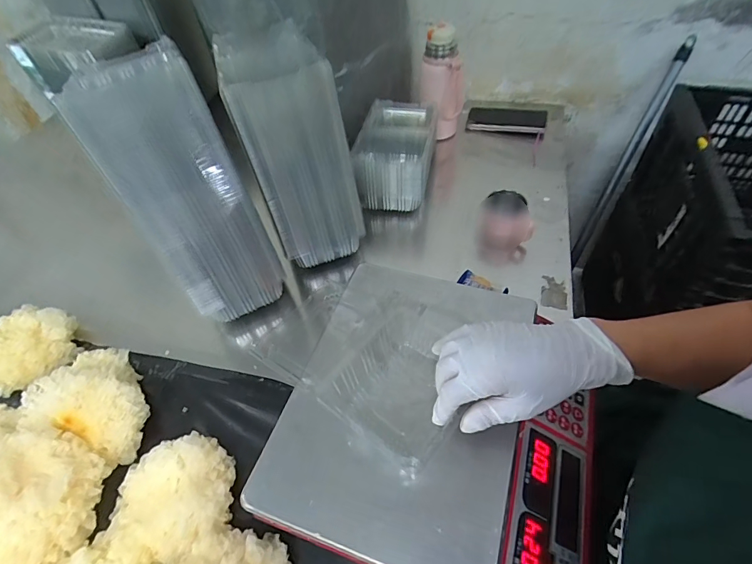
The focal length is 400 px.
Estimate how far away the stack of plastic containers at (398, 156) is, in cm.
73.4
